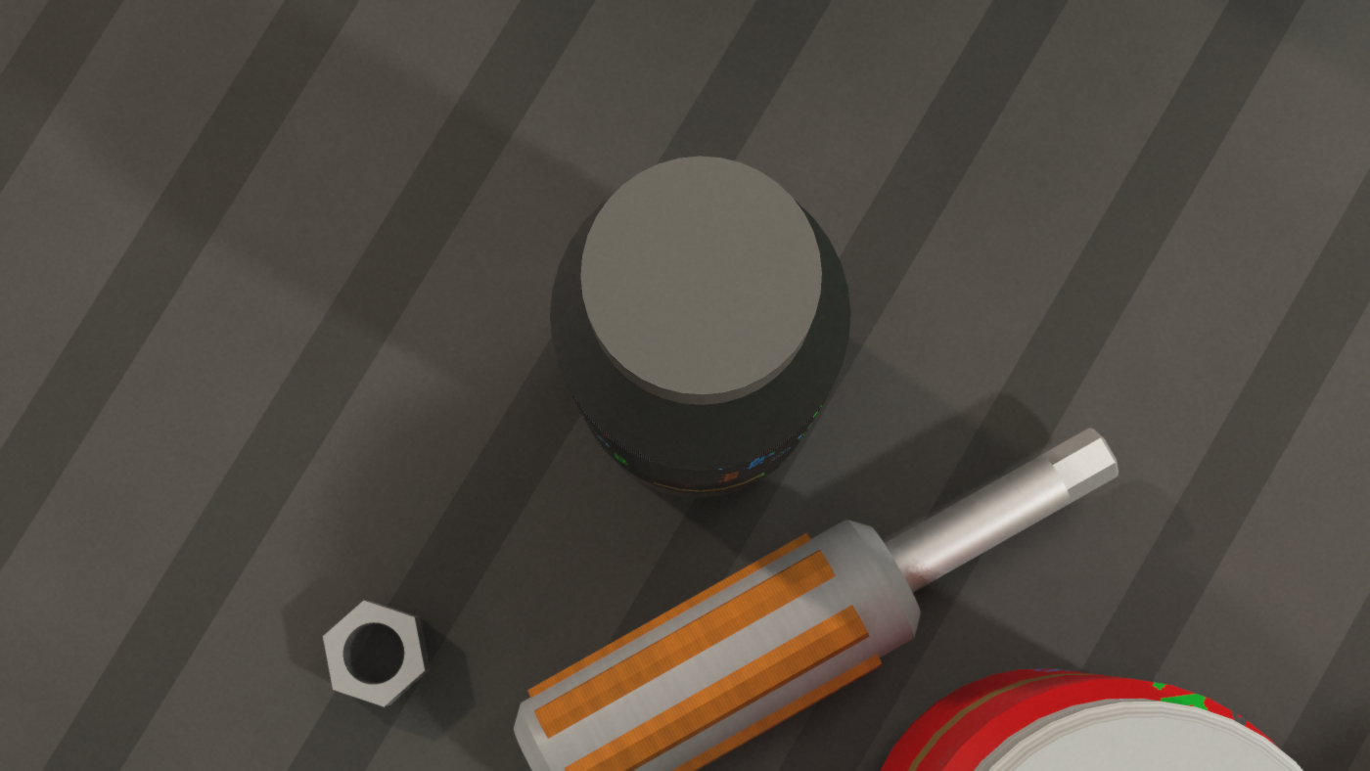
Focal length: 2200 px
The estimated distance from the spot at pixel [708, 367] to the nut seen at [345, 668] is 5.2 inches.
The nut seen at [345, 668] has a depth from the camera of 14.8 inches.
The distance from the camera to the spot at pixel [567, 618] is 15.2 inches.
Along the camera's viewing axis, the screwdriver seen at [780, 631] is 14.2 inches out.
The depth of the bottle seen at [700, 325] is 10.7 inches.
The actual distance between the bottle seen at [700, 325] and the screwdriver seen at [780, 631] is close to 4.0 inches.
